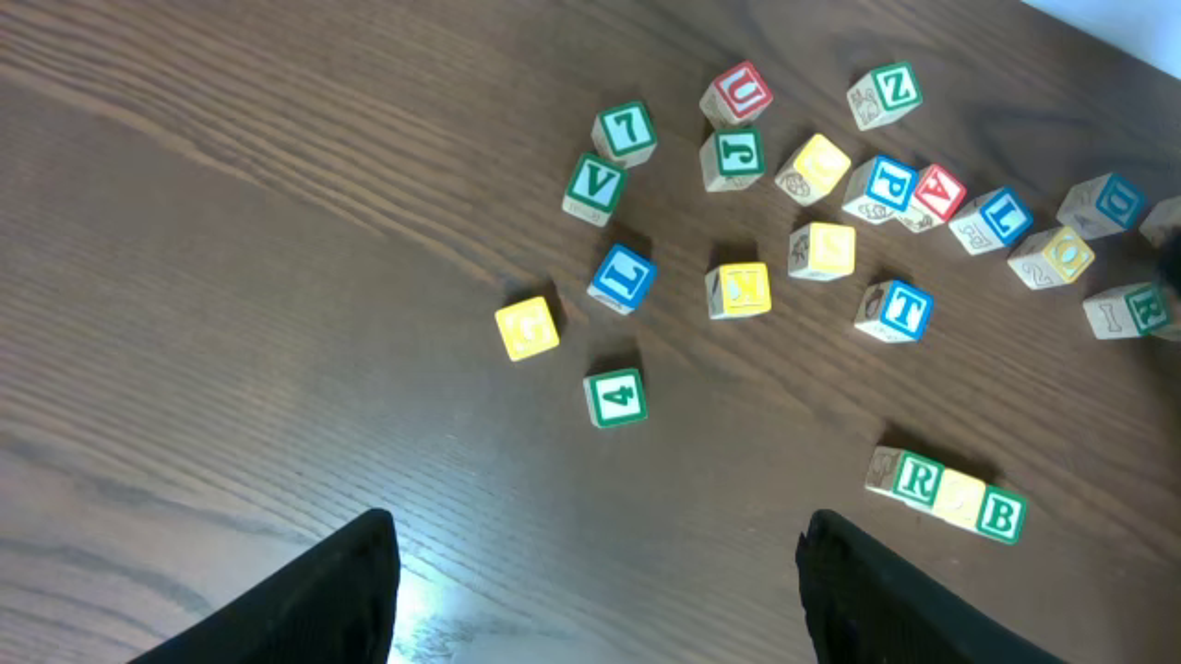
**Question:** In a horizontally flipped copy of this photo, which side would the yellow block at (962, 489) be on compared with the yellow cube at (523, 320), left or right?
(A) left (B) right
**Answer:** (A)

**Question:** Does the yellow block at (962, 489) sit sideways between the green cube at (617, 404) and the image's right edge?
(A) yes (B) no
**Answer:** (A)

